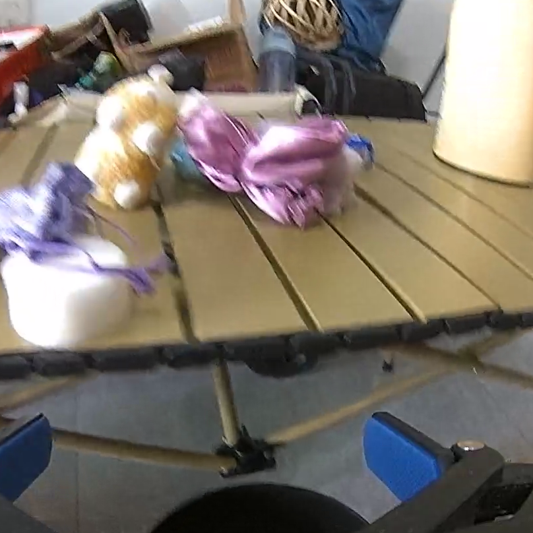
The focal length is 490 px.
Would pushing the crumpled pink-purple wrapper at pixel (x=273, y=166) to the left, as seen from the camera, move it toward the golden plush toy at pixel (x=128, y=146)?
yes

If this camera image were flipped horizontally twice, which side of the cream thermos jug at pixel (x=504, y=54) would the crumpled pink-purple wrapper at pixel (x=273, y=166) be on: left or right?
left

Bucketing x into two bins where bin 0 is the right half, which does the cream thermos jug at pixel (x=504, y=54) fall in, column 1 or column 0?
column 0

